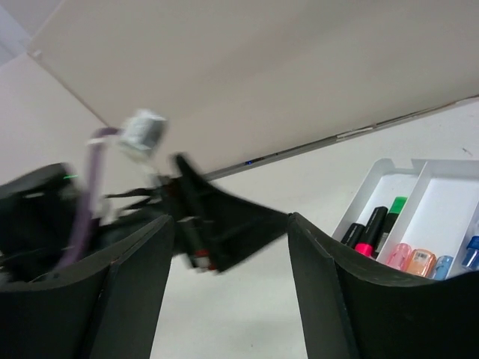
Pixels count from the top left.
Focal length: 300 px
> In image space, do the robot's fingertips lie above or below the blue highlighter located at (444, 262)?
above
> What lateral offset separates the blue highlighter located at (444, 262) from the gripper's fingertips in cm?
25.1 right
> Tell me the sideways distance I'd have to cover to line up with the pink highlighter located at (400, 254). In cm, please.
21.4 right
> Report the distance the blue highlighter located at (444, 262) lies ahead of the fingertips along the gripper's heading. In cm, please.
7.0
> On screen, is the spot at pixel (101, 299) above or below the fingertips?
below
